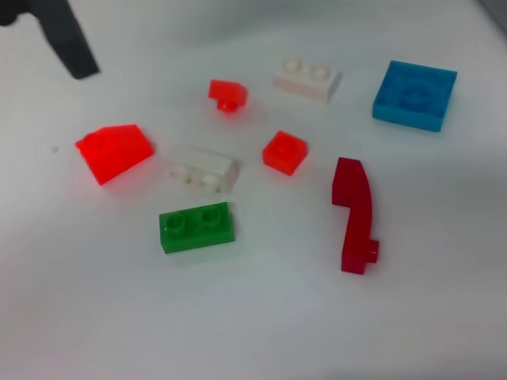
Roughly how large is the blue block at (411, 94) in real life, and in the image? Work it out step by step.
True span ≈ 3.1 cm
Edges: (380, 87), (448, 102)
Apparent span = sqrt((448 - 380)^2 + (102 - 87)^2) = 70 px
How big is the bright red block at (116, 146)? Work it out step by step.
True span ≈ 3.1 cm
Edges: (87, 164), (141, 132)
Apparent span = sqrt((141 - 87)^2 + (164 - 132)^2) = 63 px
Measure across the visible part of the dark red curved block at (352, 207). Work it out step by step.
True span ≈ 5.1 cm
Edges: (346, 158), (362, 273)
Apparent span = sqrt((362 - 346)^2 + (273 - 158)^2) = 116 px
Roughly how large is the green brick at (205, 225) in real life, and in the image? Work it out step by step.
True span ≈ 3.2 cm
Edges: (160, 234), (232, 221)
Apparent span = sqrt((232 - 160)^2 + (234 - 221)^2) = 73 px
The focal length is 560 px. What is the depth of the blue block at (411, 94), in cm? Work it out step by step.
Distance from the camera = focal length * true span / apparent span = 560 * 3.1 / 70 = 24.8 cm
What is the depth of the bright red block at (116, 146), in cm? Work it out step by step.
Distance from the camera = focal length * true span / apparent span = 560 * 3.1 / 63 = 27.6 cm
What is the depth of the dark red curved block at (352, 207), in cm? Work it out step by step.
Distance from the camera = focal length * true span / apparent span = 560 * 5.1 / 116 = 24.6 cm
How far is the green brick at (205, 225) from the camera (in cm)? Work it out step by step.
Distance from the camera = focal length * true span / apparent span = 560 * 3.2 / 73 = 24.5 cm
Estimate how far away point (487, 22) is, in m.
0.298
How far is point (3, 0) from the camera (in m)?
0.178
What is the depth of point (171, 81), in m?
0.310
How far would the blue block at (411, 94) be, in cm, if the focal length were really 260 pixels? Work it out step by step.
Distance from the camera = focal length * true span / apparent span = 260 * 3.1 / 70 = 11.5 cm
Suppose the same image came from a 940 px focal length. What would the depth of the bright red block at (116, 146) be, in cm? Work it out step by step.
Distance from the camera = focal length * true span / apparent span = 940 * 3.1 / 63 = 46.3 cm
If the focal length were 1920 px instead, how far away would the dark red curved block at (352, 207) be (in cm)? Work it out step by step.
Distance from the camera = focal length * true span / apparent span = 1920 * 5.1 / 116 = 84.4 cm
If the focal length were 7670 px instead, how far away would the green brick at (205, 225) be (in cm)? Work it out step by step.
Distance from the camera = focal length * true span / apparent span = 7670 * 3.2 / 73 = 336.2 cm
